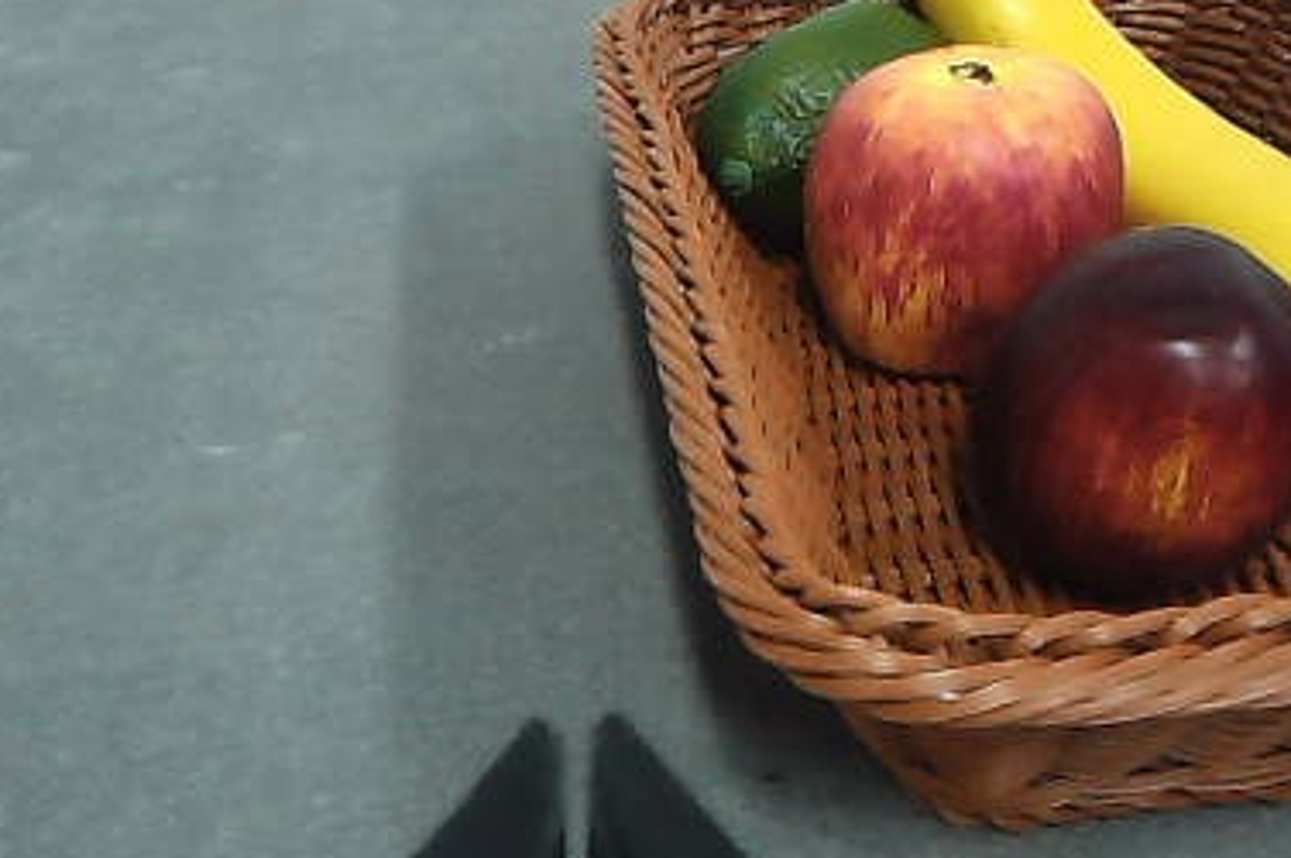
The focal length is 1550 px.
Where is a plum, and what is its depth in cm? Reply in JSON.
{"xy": [1145, 413], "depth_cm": 26.4}
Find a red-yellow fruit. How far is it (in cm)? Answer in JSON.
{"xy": [963, 204], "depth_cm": 32.1}
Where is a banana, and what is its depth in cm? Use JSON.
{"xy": [1138, 118], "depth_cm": 36.6}
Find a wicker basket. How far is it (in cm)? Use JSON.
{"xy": [829, 598], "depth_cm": 21.7}
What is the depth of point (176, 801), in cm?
27.6
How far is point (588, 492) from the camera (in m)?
0.346
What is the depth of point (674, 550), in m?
0.326
